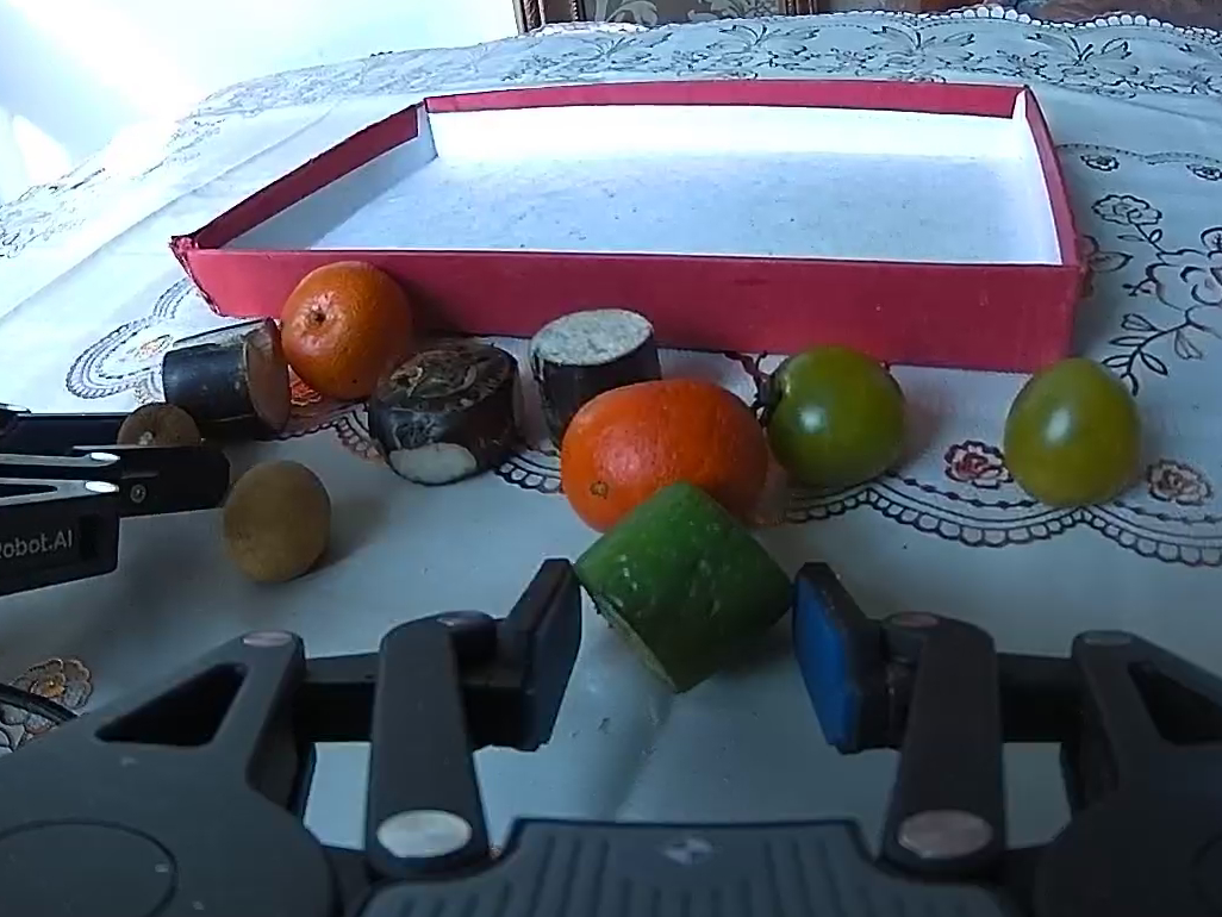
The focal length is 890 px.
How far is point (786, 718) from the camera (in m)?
0.15
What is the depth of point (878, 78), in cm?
52.7
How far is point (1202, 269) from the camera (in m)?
0.28
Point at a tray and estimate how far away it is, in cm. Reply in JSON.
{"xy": [886, 219], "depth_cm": 32.9}
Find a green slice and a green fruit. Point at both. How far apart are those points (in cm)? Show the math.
Green slice: pixel (681, 579), depth ~ 13.0 cm
Green fruit: pixel (1071, 440), depth ~ 18.2 cm
Offset across the image ~ 8.6 cm
Depth offset = 18.2 - 13.0 = 5.2 cm
Straight-line distance = sqrt(offset across the image**2 + depth offset**2) = sqrt(8.6**2 + 5.2**2) = 10.0 cm
